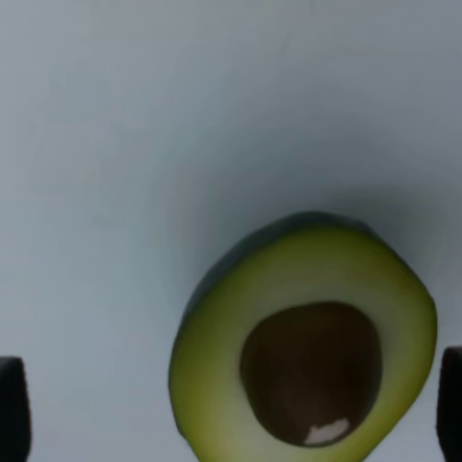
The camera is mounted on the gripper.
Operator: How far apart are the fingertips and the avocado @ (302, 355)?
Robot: Approx. 2.5 cm.
